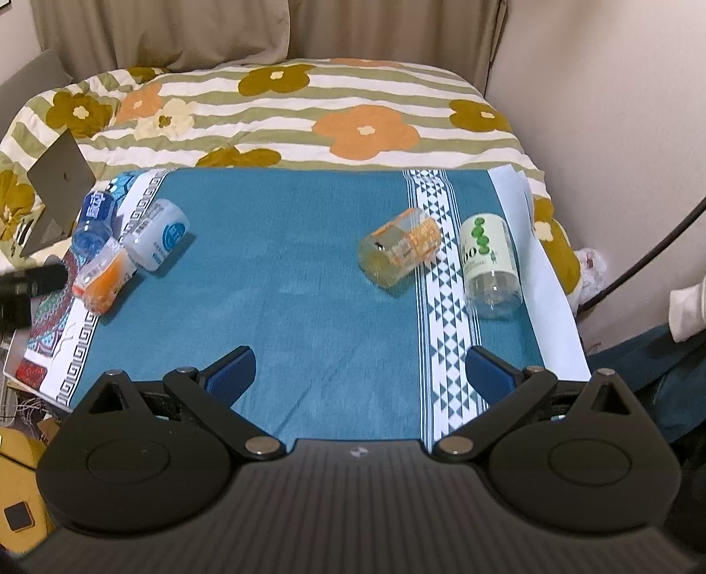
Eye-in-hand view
Next: depth of the point at <274, 287> minus depth of the point at <435, 386>.

53 mm

Next: depth of the point at <584, 280> minus depth of the point at <109, 184>.

255 mm

Next: depth of the point at <553, 319> minus depth of the point at <531, 453>.

241 mm

distance the point at <274, 287> and the point at <531, 453>

335 mm

I'd like the distance from the camera to the point at <504, 324>.

344 mm

How long would a straight line from the point at <584, 280> to the point at <109, 184> be?

1072 mm

